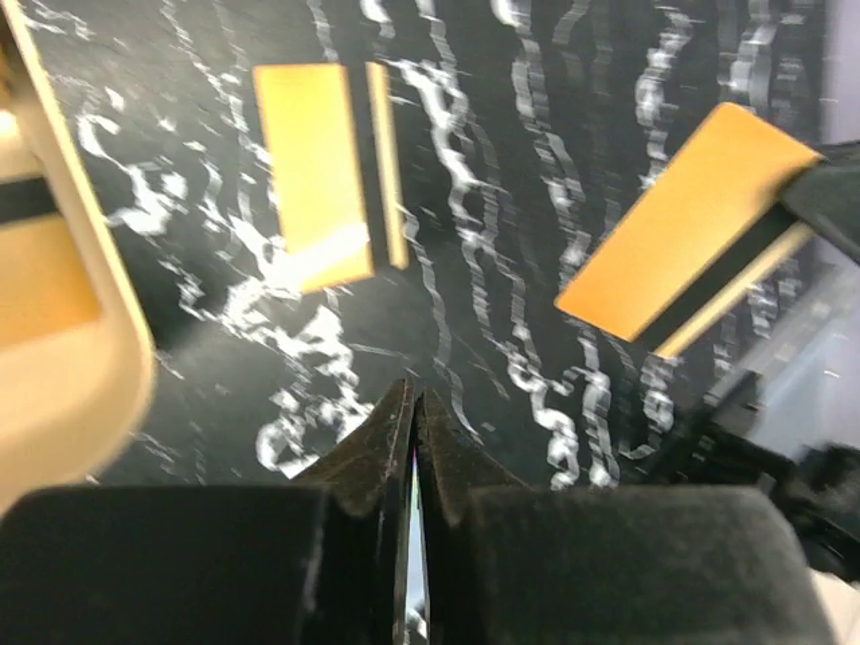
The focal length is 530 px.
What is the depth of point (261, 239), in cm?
20.5
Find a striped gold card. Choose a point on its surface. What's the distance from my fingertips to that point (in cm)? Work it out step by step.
Where the fingertips would meet: pixel (413, 393), depth ≈ 14.9 cm
Striped gold card: pixel (708, 231), depth ≈ 16.8 cm
Ahead = object depth - fingertip depth = 16.8 - 14.9 = 1.9 cm
Right of the fingertips ≈ 9.5 cm
Down from the fingertips ≈ -4.9 cm
Straight-line distance = √(ahead² + right² + down²) = √(1.9² + 9.5² + (-4.9)²) = 10.9 cm
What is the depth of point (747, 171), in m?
0.156
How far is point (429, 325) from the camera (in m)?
0.263
